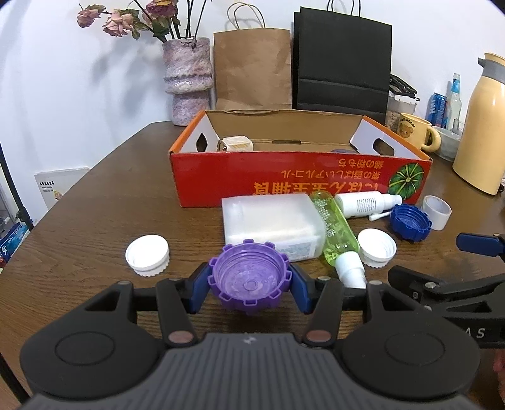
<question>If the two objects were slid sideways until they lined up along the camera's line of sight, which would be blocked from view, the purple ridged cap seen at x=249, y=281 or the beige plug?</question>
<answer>The beige plug</answer>
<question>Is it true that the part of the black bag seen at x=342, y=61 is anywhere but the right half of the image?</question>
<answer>No</answer>
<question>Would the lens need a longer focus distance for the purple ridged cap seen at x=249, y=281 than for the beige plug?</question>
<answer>No</answer>
